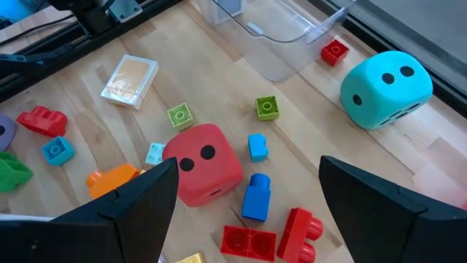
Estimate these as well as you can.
Treating the picture as a map oriented with north at the top, which is further south: the red die at pixel [209, 167] or the red block at pixel [249, 243]? the red block
If x were measured rightward from the left edge, which of the teal die at pixel [387, 87] and the image centre would have the higher x, the centre or the object? the object
To move the view from the blue block at pixel [255, 208] over to the teal die at pixel [387, 87], should the camera pan left or right? right
